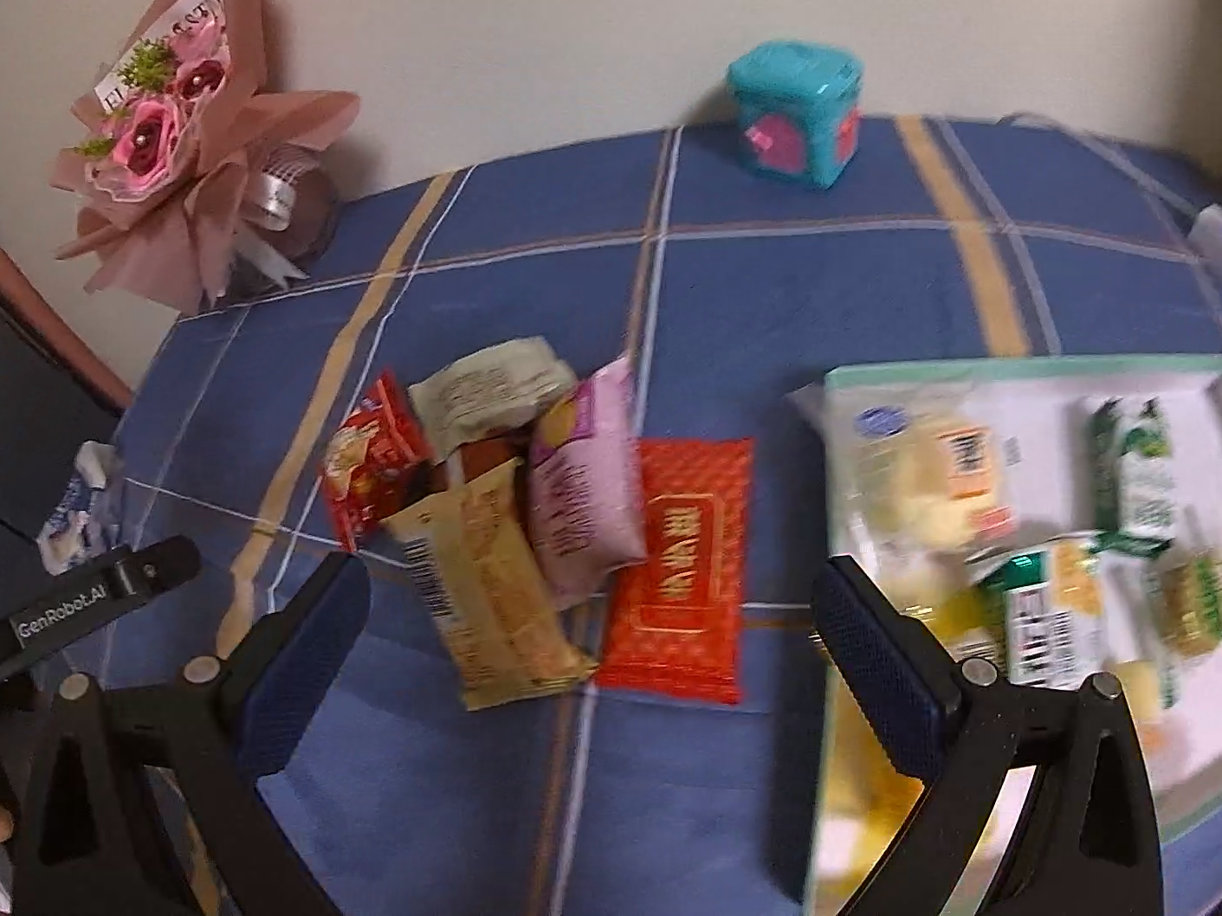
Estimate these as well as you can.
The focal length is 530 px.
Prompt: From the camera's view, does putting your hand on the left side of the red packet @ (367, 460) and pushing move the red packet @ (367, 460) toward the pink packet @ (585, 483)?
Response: Yes.

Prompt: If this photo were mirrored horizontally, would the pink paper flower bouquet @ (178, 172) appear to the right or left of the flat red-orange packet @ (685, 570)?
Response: Right.

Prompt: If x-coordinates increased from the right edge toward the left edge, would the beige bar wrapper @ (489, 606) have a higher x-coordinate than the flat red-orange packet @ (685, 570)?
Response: Yes.

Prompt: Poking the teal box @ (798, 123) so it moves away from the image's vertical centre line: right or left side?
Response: Left.

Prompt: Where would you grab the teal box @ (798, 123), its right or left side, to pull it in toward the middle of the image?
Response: Left.

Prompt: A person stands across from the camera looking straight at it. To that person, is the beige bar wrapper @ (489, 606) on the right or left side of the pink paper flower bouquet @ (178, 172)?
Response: Left.

